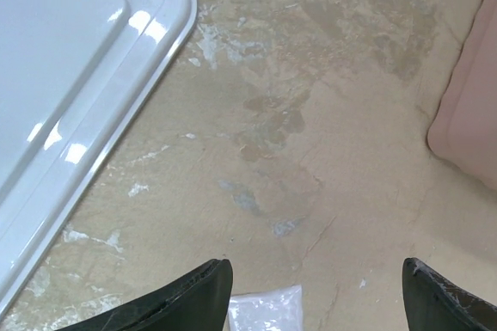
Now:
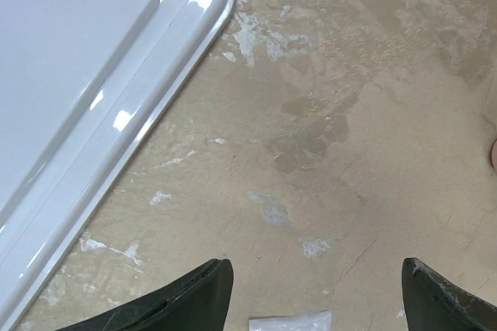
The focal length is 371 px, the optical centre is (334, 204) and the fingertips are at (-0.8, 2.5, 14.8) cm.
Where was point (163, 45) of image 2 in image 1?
[135, 52]
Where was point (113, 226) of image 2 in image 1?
[94, 217]
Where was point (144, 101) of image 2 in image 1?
[120, 102]
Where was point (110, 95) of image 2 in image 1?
[88, 97]
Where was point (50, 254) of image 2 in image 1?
[34, 248]
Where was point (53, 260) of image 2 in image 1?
[38, 253]
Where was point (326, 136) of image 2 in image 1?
[284, 128]
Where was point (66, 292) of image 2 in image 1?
[51, 283]
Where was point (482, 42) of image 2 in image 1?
[411, 45]
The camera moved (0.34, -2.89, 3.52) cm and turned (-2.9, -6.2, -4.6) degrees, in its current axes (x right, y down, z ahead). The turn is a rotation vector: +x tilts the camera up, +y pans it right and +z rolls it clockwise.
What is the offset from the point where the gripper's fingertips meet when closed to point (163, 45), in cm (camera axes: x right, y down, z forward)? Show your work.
Same point in image 1: (135, 52)
Lens distortion: small
With the camera's turn undone = (135, 52) rotated by (2.9, 6.2, 4.6) degrees = (193, 24)
Parallax in x = 193 − 163 = 30 px
Pixels from centre = 193 − 334 = -141 px
Depth = (focal length × move right − pixels from centre × move ahead) ÷ parallax = (371 × 0.34 − (-141) × 3.52) ÷ 30 = (126.14 − (-496.32)) ÷ 30 = 622.46 ÷ 30 = 20.7 cm
Right of the camera ≈ -9.7 cm
Down from the camera ≈ -9.0 cm
From the fingertips = (right, down, depth) − fingertips = (-9.7, -9.0, 20.7) − (-0.8, 2.5, 14.8) = (-8.9, -11.5, 5.9) cm
Is that point where the fingertips would close? no
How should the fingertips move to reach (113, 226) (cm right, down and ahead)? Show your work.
Same point in image 1: (94, 217)
Lens distortion: small
With the camera's turn undone = (94, 217) rotated by (2.9, 6.2, 4.6) degrees = (148, 181)
Parallax in y = 181 − 226 = -45 px
Pixels from centre = 181 − 204 = -23 px
Depth = (focal length × move down − pixels from centre × move ahead) ÷ parallax = (371 × (-2.89) − (-23) × 3.52) ÷ (-45) = (-1072.19 − (-80.96)) ÷ (-45) = -991.23 ÷ (-45) = 22.0 cm
Right of the camera ≈ -13.3 cm
Down from the camera ≈ 1.3 cm
From the fingertips = (right, down, depth) − fingertips = (-13.3, 1.3, 22.0) − (-0.8, 2.5, 14.8) = (-12.5, -1.2, 7.2) cm
Is that point where the fingertips would close? no
